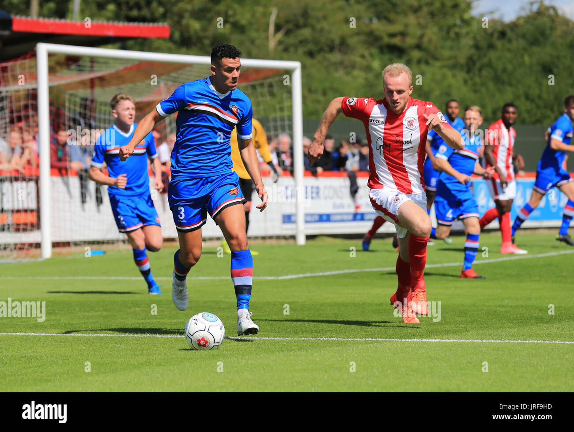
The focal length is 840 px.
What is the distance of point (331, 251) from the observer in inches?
646

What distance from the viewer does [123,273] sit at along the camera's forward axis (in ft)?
43.7

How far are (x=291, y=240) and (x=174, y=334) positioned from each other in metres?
12.3

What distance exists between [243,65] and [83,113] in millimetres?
4309

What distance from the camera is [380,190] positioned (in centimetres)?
732

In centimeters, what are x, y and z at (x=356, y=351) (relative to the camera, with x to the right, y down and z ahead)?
(48, 95, 582)

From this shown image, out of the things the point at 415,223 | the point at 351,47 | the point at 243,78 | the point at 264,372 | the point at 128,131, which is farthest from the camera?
the point at 351,47

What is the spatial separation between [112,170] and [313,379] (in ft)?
20.3

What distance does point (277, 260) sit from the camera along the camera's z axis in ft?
48.7

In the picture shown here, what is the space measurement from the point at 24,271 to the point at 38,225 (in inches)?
108

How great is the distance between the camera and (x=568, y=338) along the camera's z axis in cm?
638

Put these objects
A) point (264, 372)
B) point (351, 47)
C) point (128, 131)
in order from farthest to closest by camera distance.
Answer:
point (351, 47)
point (128, 131)
point (264, 372)

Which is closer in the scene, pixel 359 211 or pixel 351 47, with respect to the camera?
pixel 359 211

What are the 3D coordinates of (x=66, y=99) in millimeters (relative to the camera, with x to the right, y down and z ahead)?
(-5031, -2649, 19109)

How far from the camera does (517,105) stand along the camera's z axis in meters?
44.3

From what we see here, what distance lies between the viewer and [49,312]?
883 centimetres

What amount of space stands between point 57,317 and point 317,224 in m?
11.5

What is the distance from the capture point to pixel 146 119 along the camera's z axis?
22.5ft

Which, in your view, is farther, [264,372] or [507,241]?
[507,241]

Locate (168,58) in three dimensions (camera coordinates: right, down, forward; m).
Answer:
(-2.35, -3.14, 16.69)

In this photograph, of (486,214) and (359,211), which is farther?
(359,211)

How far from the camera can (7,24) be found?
1688 cm
